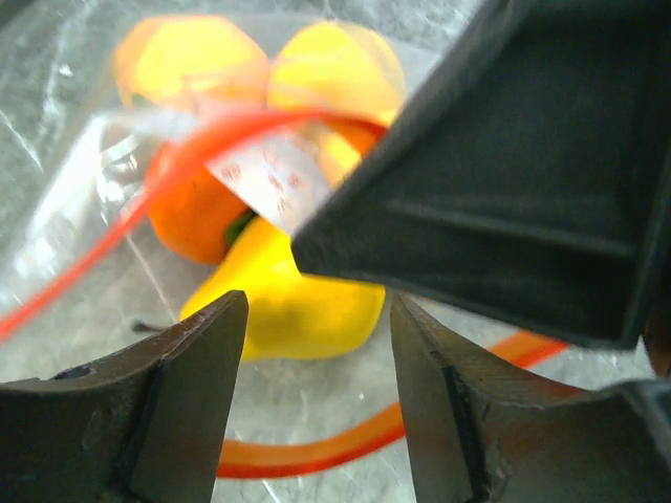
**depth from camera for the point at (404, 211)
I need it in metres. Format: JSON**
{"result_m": 0.091}

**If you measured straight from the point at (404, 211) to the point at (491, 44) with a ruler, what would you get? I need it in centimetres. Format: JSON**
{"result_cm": 3.7}

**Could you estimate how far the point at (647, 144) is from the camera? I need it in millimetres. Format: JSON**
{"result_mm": 61}

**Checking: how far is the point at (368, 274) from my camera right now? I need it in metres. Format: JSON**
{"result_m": 0.106}

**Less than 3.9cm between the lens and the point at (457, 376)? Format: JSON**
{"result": false}

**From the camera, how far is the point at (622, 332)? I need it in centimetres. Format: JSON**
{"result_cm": 7.6}

